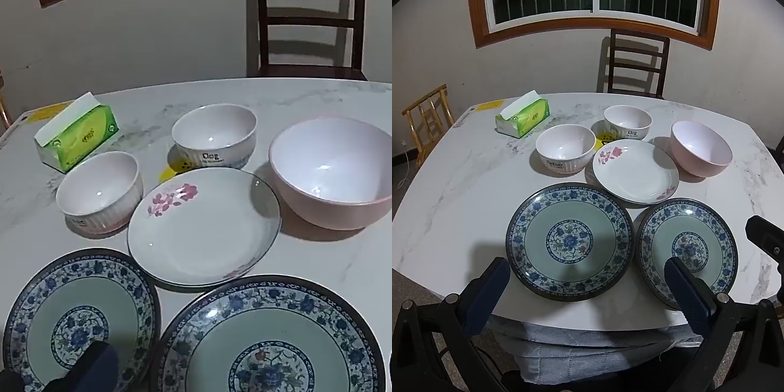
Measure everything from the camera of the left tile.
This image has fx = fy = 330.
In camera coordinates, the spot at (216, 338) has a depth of 28.0cm.
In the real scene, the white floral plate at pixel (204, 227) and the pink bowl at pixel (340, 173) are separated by 18.2cm, point to point.
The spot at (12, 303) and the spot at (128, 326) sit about 18.8cm from each other.
